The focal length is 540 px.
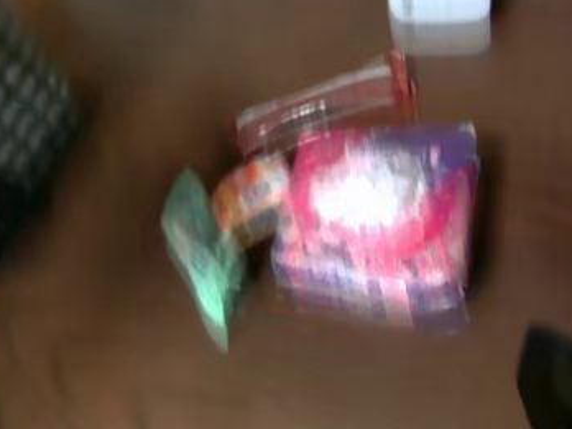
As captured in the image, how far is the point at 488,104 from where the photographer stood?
43.2cm

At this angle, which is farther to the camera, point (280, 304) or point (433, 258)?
point (280, 304)

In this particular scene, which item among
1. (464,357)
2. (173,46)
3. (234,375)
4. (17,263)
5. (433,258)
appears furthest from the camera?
(173,46)

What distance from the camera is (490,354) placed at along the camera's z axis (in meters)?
0.352

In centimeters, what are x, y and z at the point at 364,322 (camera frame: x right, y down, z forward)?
(5.4, 7.7, 39.1)

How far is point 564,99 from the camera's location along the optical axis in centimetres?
41.0

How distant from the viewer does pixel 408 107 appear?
1.505 ft

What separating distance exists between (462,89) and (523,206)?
11.7cm

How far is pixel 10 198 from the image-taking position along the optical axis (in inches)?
10.82

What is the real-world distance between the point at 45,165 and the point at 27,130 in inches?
1.90

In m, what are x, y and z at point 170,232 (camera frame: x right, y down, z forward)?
(-0.099, 0.015, 0.447)

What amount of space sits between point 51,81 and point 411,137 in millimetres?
406

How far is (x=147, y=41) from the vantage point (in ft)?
2.160

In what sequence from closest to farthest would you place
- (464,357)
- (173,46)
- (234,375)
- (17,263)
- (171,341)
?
1. (464,357)
2. (234,375)
3. (171,341)
4. (17,263)
5. (173,46)

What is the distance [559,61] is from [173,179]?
0.350 meters

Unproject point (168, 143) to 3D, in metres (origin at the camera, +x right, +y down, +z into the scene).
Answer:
(-0.125, -0.075, 0.554)

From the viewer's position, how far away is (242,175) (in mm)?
442

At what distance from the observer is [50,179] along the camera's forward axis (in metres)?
0.598

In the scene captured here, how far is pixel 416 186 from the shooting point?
351mm

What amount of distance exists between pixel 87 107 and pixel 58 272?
0.222 meters

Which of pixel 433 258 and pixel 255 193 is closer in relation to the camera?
pixel 433 258

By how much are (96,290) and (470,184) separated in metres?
0.346

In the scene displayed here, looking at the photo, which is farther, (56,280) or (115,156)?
(115,156)
